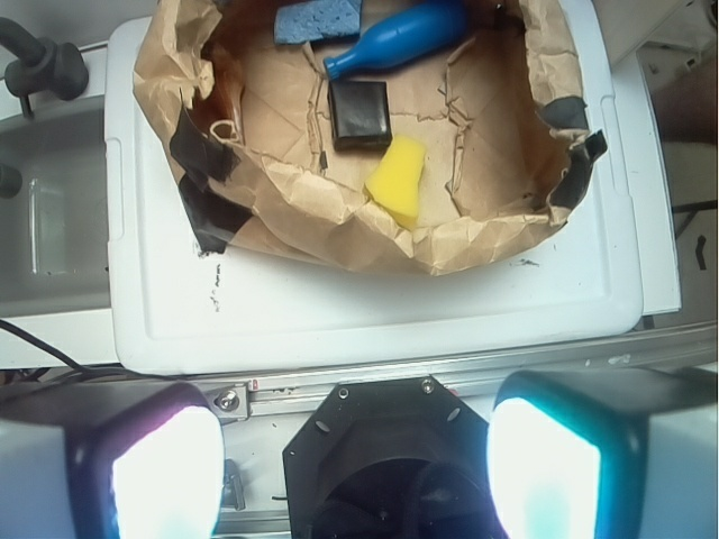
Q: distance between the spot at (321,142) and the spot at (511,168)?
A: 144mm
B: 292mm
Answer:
A
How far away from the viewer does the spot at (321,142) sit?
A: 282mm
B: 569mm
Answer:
A
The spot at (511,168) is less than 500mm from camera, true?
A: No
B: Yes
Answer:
B
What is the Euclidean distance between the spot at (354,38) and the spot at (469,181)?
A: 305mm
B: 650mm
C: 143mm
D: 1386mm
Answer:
C
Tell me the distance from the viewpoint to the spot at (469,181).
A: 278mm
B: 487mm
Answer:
A
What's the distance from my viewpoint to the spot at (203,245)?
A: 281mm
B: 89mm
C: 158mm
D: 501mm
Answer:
A
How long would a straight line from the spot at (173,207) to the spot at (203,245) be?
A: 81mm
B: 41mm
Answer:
B
